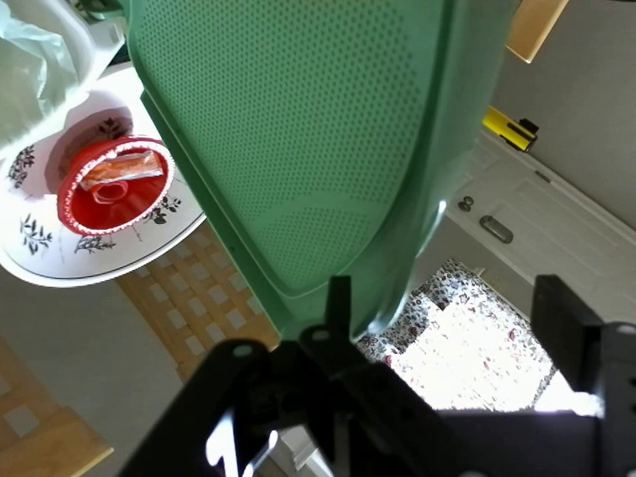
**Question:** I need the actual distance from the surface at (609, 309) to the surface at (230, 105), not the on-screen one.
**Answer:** They're about 258.2 centimetres apart.

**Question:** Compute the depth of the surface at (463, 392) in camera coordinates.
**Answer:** About 168.0 centimetres.

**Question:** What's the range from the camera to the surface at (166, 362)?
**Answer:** Estimated at 103.3 centimetres.

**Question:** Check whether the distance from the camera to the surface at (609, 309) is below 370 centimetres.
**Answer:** Yes.

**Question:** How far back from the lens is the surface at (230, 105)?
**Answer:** Its depth is about 21.4 centimetres.

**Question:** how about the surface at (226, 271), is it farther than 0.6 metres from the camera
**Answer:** Yes.

